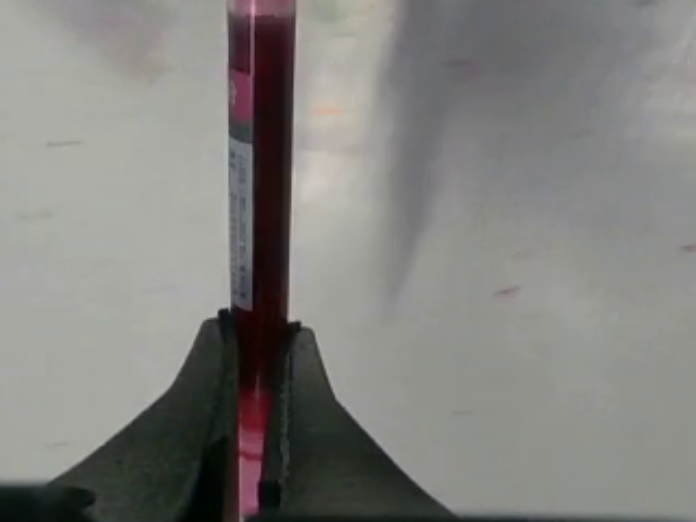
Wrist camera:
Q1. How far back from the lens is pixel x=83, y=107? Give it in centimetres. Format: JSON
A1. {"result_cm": 21.0}

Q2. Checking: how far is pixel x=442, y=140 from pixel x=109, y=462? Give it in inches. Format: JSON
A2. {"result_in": 4.9}

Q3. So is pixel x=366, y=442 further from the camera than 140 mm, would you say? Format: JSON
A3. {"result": false}

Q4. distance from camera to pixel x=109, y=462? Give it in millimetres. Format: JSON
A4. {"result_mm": 86}

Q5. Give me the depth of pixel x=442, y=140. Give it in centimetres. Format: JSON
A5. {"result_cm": 19.2}

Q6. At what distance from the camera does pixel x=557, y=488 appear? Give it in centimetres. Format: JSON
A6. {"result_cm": 23.9}

